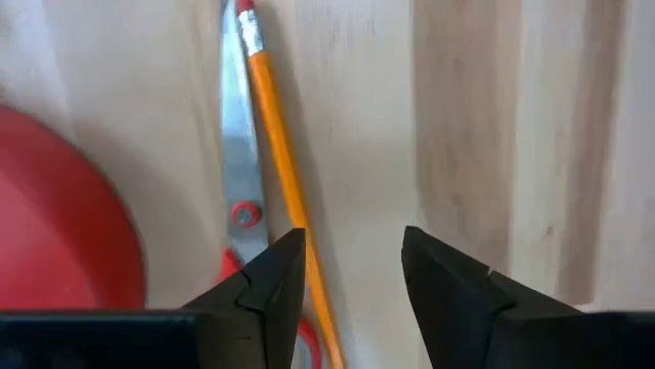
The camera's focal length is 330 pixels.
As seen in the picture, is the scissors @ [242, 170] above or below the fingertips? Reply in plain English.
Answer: In the picture, the scissors @ [242, 170] is above the fingertips.
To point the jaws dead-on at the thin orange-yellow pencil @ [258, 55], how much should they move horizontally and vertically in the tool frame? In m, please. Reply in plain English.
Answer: The in-plane displacement from the gripper axis to the thin orange-yellow pencil @ [258, 55] amounts to 0.036 m left and 0.059 m up.
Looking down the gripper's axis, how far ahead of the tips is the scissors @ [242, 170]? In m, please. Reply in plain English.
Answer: Looking down the gripper's axis, the fingertips are behind the scissors @ [242, 170] by 0.029 m.
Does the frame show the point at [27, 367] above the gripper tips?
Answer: No.
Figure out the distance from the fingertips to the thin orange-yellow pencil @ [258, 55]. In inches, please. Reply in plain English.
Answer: Right now, the thin orange-yellow pencil @ [258, 55] is 3.0 in from the gripper tips.
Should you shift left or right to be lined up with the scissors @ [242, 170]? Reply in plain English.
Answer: To reach the scissors @ [242, 170], the hand has to go left.
